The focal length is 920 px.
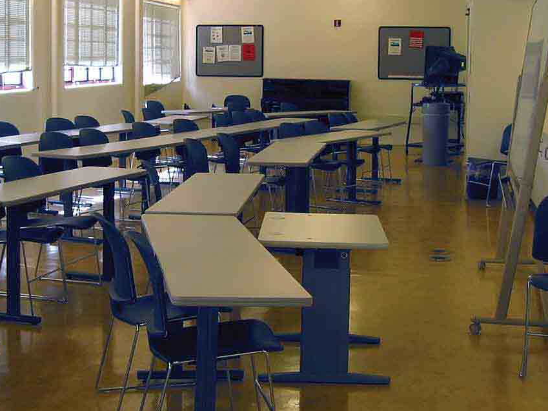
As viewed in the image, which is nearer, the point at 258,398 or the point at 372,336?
the point at 258,398

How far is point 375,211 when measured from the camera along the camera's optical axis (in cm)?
986

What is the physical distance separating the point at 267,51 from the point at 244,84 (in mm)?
784

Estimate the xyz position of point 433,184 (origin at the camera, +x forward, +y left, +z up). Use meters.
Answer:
(12.09, -2.06, 0.28)

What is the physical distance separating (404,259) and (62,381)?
3.63m

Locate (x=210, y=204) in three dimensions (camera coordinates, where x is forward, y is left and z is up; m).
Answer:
(5.35, 0.37, 0.01)

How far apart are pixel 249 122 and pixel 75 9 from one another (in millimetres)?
3162

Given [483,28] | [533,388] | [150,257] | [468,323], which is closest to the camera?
[150,257]

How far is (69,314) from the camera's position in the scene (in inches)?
230

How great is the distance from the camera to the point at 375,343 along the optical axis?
17.6 ft

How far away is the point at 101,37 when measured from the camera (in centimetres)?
1395

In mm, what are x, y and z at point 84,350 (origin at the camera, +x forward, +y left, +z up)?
(5140, 1060, -805)

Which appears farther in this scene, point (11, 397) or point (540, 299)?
point (540, 299)

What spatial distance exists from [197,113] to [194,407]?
10169mm

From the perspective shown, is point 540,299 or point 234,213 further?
point 540,299

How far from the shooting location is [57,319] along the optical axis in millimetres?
5726

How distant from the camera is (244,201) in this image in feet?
17.8

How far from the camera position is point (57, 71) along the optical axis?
470 inches

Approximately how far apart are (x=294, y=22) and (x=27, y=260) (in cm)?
1098

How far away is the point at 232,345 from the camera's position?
376 centimetres

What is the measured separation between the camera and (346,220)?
4.99 metres

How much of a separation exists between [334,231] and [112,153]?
367 centimetres

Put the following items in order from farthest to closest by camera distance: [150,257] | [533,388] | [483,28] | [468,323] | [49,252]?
[483,28] → [49,252] → [468,323] → [533,388] → [150,257]
